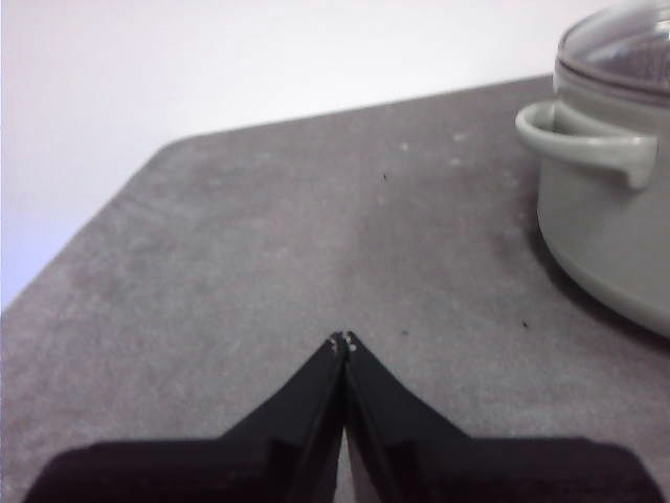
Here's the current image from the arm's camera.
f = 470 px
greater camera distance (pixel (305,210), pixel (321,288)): Pixel (305,210)
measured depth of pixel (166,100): 751 mm
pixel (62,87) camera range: 736 mm
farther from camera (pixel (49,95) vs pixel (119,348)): Pixel (49,95)
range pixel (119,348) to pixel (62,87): 573 mm
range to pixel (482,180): 466 mm
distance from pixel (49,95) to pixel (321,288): 640 mm
